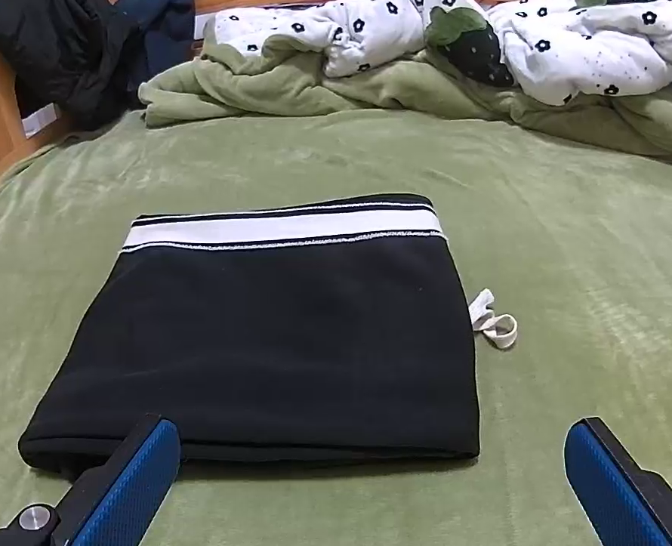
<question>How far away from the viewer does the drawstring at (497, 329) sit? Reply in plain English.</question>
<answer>Approximately 37.8 cm.</answer>
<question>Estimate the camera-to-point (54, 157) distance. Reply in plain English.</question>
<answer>83.6 cm or so.</answer>
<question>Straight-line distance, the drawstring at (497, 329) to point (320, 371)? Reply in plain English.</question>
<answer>The distance is about 16.5 cm.</answer>
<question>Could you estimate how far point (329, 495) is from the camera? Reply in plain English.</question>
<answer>About 27.1 cm.</answer>
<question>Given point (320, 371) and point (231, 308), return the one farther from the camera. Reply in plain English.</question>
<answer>Point (231, 308) is more distant.</answer>
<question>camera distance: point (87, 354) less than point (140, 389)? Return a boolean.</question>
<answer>False</answer>
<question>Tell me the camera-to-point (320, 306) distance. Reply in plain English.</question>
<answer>Somewhere near 35.3 cm.</answer>
